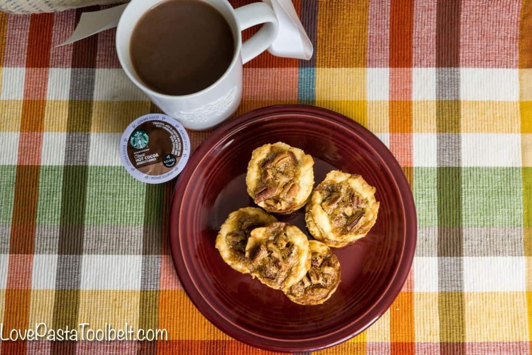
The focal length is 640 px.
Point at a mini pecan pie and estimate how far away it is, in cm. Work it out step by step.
Position in the image: (341, 209)
Edges: (320, 240), (362, 179)
Size in pixels = sqrt((362 - 320)^2 + (240 - 179)^2) = 74 px
Physical size: about 5.1 cm
Depth = focal length * physical size / size in pixels = 640 * 5.1 / 74 = 44.1 cm
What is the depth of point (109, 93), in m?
0.496
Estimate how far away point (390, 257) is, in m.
0.465
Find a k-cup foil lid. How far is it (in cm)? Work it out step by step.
Position in the image: (155, 148)
Edges: (127, 170), (182, 126)
Size in pixels = sqrt((182 - 127)^2 + (170 - 126)^2) = 70 px
Physical size: about 5.0 cm
Depth = focal length * physical size / size in pixels = 640 * 5.0 / 70 = 45.7 cm
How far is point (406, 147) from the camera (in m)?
0.491
